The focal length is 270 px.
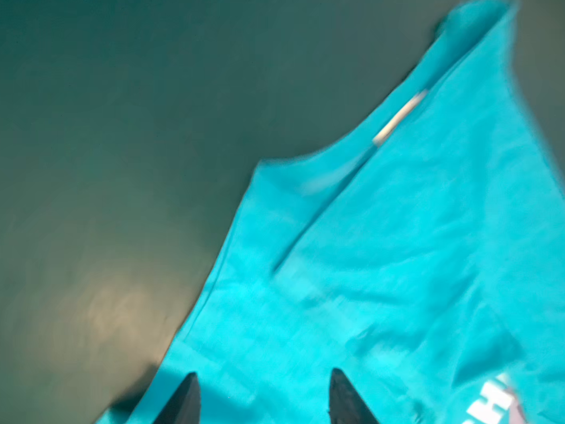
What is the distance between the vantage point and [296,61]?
17.7 cm

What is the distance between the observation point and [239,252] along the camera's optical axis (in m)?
0.177

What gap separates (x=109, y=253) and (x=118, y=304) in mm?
31

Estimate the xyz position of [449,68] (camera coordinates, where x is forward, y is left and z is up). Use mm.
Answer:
(199, -119, 97)

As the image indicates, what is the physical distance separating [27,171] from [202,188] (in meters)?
0.102

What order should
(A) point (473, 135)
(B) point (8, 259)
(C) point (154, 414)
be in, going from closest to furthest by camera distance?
(B) point (8, 259), (C) point (154, 414), (A) point (473, 135)

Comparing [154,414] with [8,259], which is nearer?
[8,259]

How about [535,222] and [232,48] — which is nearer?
[232,48]

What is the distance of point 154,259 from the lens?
16.7 cm

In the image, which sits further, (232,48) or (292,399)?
(292,399)

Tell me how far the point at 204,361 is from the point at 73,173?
0.139 metres

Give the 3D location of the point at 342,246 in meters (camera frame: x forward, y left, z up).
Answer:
(0.191, -0.041, -0.022)

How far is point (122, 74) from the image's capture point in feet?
0.512

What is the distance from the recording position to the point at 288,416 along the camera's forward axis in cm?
19.0

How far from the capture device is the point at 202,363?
0.579 ft

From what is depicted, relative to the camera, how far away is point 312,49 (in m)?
0.179

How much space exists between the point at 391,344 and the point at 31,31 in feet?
0.981

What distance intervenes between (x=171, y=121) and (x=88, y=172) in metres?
0.058

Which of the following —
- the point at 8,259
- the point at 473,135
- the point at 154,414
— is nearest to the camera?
the point at 8,259

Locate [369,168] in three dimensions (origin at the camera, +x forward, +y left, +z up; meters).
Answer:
(0.192, -0.060, 0.029)

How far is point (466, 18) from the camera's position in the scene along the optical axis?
7.84 inches

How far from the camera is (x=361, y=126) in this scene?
0.620 feet

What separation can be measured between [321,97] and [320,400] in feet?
0.649
